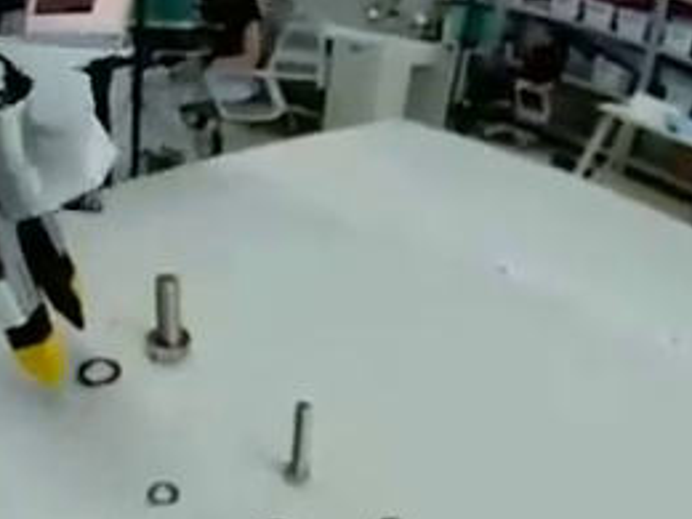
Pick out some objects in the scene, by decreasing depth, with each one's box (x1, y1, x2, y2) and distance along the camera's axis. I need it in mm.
white office chair: [514, 80, 554, 128]; 4166 mm
white office chair: [202, 69, 287, 125]; 2440 mm
metal bolt: [146, 274, 192, 365]; 423 mm
metal ring washer: [77, 357, 122, 389]; 412 mm
metal bolt: [285, 402, 311, 484]; 340 mm

